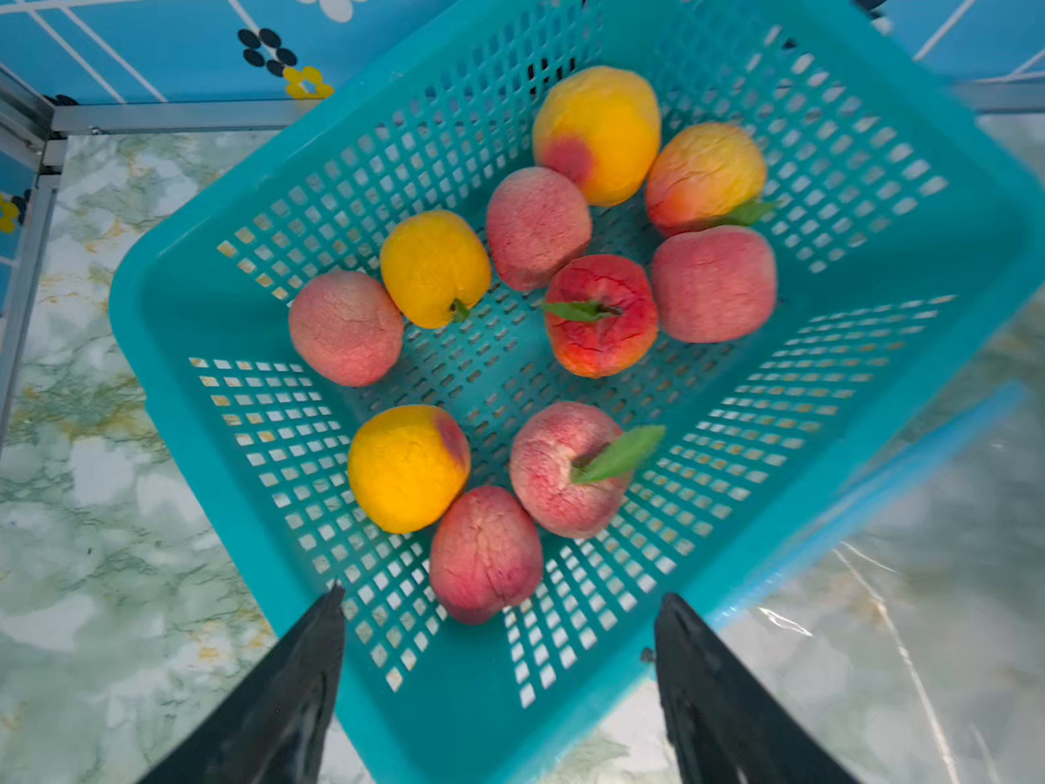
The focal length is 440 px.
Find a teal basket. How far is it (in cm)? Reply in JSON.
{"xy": [456, 719], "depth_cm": 17.8}
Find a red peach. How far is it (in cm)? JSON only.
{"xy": [485, 554], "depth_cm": 21.5}
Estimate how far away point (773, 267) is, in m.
0.234
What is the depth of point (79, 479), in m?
0.288
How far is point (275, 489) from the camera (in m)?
0.197
